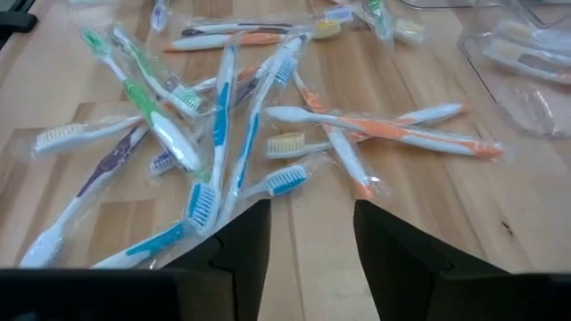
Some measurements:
Query: How far forward until the jaws are level with the orange brush @ [392, 125]? Report lengths in centimeters.
Result: 12.6 centimeters
Query: Teleop check — nudging the hand 5 centimeters forward, would it still be short of the blue brush @ [223, 125]? (Y/N)
Result: Y
Query: lateral/vertical alignment correction for the orange brush @ [392, 125]
Report lengths in centimeters.
Result: Right by 7.3 centimeters; up by 0.3 centimeters
Query: What translation, sideways and vertical only, points the jaws at the blue brush @ [223, 125]? Report lengths in centimeters.
Result: Left by 5.6 centimeters; up by 0.6 centimeters
